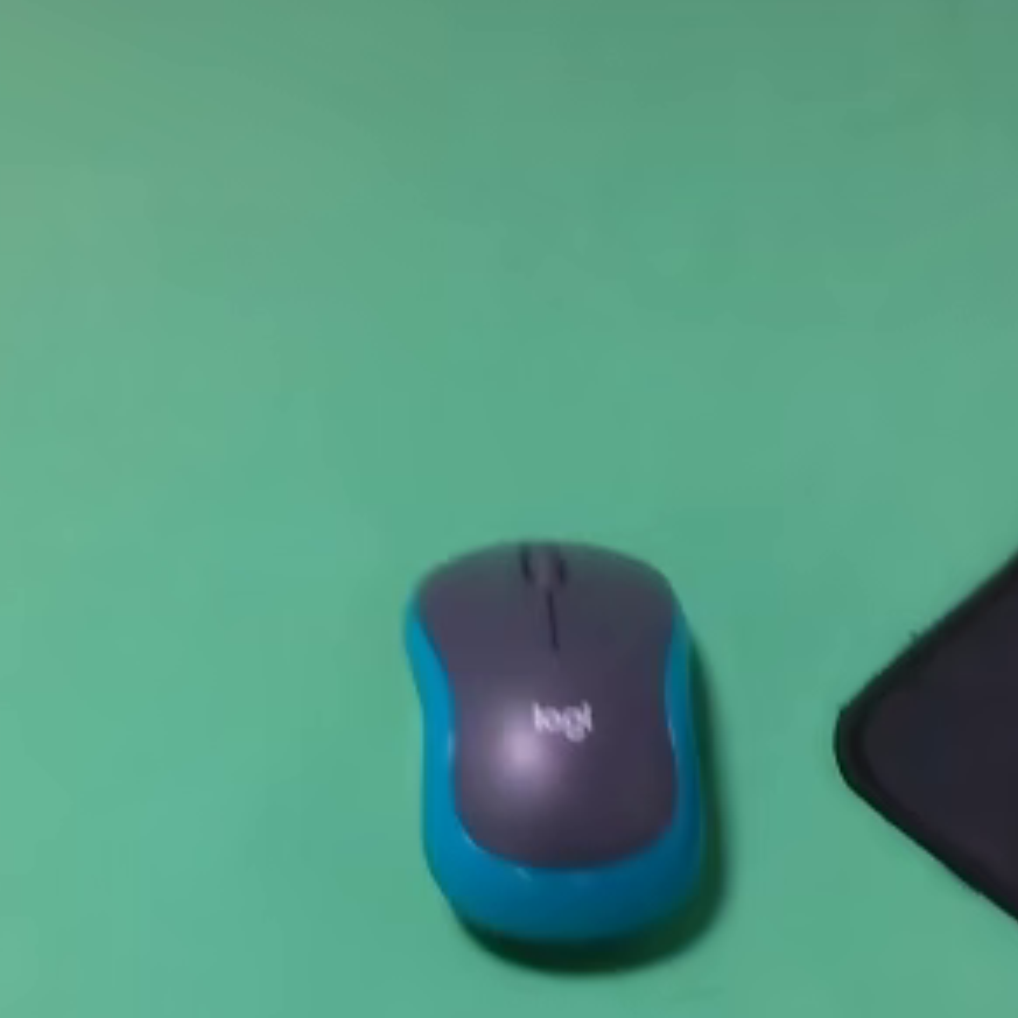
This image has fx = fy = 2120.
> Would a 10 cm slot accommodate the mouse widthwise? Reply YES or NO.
YES
